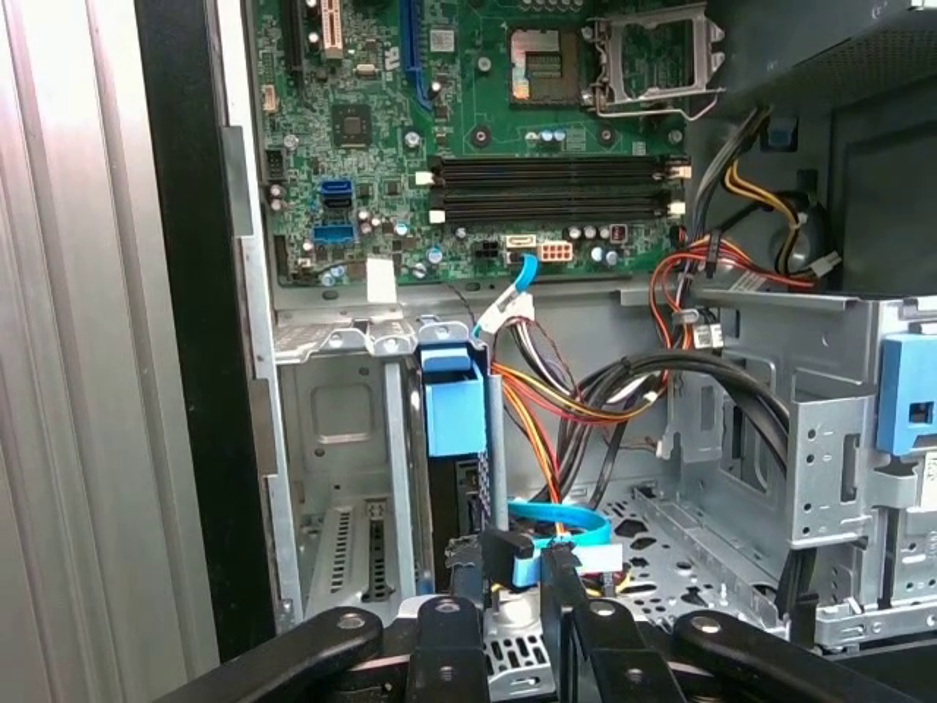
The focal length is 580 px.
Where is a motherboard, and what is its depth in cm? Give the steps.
Location: (437, 142)
Endpoints: (262, 144), (682, 129)
Size in the image = sqrt((682 - 262)^2 + (144 - 129)^2) = 420 px
True size: about 24.6 cm
Distance from the camera = focal length * true size / size in the image = 580 * 24.6 / 420 = 34.0 cm
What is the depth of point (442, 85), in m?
0.324
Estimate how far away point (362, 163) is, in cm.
32.4
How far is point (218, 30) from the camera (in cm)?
16.6
